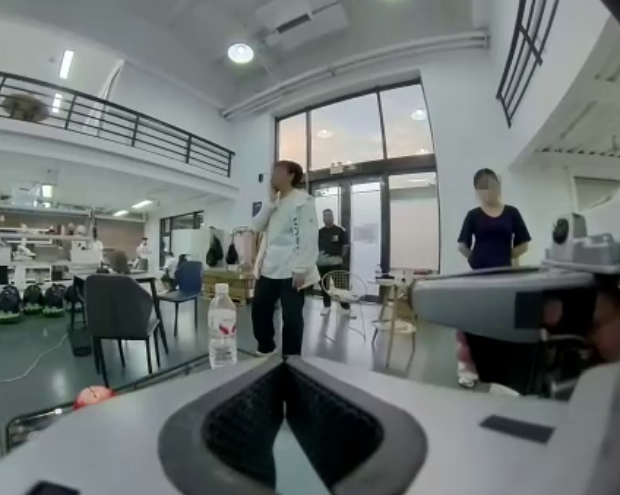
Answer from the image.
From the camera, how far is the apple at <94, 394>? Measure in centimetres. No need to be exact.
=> 21 centimetres
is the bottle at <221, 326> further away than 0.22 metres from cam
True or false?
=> true
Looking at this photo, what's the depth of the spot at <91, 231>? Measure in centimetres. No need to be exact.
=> 248 centimetres
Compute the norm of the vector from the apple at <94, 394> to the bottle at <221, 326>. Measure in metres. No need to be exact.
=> 0.30 metres
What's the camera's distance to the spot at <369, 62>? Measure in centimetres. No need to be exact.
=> 364 centimetres
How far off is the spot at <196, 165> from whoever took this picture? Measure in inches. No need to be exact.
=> 164 inches
